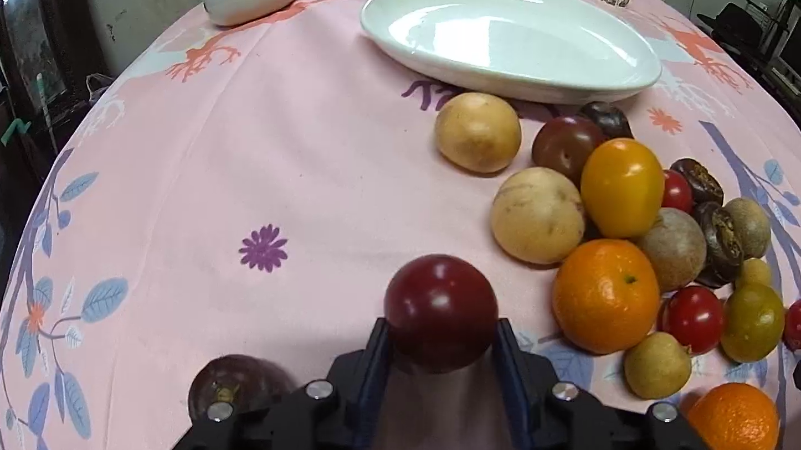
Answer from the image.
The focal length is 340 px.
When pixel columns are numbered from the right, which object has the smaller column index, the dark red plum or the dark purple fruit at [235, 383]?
the dark red plum
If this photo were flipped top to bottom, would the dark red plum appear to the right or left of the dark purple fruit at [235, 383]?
right
